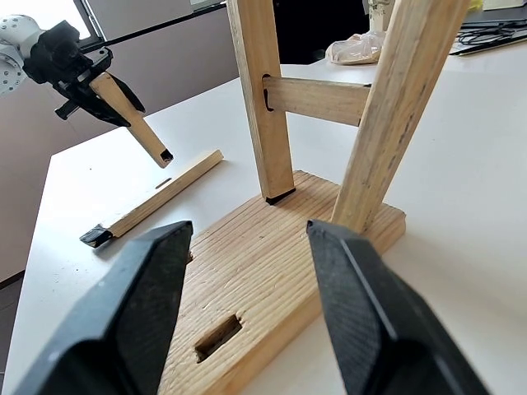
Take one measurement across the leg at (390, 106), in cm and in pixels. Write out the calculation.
True span ~ 3.0 cm
Opposite edges: (368, 97), (419, 119)
Span in pixels = sqrt((419 - 368)**2 + (119 - 97)**2) = 56 px
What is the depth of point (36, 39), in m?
0.29
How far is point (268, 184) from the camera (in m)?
0.25
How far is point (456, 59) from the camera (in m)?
0.51
